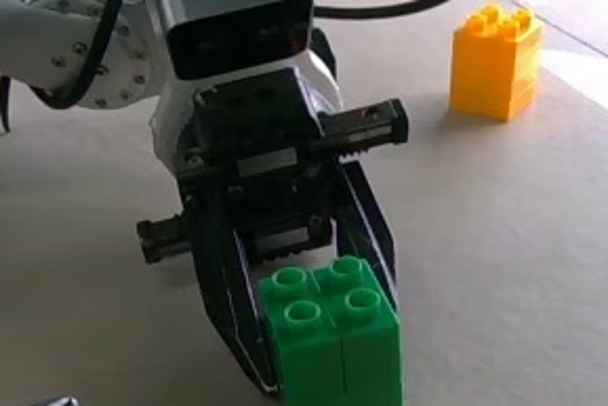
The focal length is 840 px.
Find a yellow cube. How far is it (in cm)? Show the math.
Position in the image: (493, 74)
Opposite edges: (488, 116), (500, 11)
Size in pixels = √((500 - 488)² + (116 - 11)²) = 106 px
True size ≈ 4.6 cm
Distance = focal length · true size / size in pixels = 840 · 4.6 / 106 = 36.5 cm
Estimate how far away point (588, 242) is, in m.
0.30
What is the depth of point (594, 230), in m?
0.30
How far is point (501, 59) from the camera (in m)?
0.36
